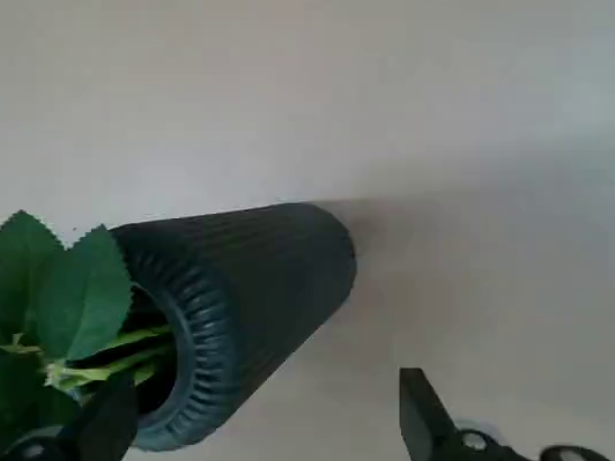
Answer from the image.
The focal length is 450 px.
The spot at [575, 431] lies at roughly 30 centimeters from the camera.
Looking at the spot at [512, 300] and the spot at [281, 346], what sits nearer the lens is the spot at [281, 346].
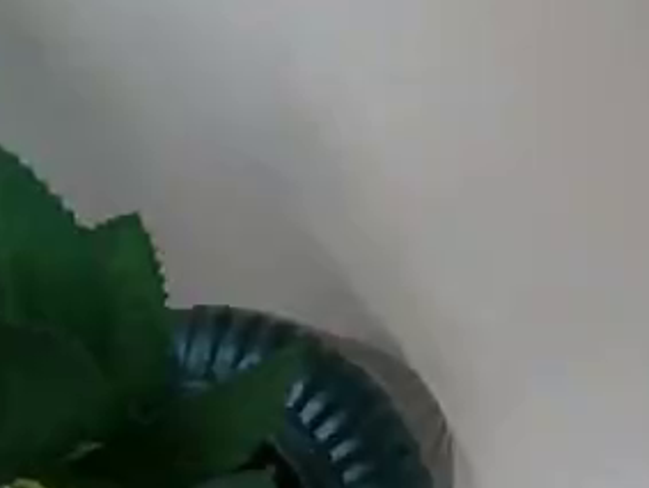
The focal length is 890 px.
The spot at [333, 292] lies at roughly 36 centimeters from the camera.
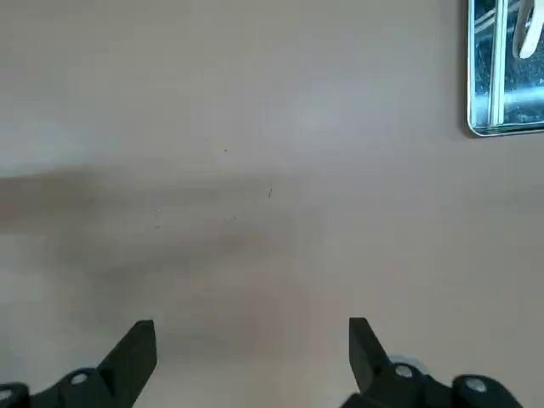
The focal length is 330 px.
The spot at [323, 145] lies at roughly 52 centimeters from the camera.
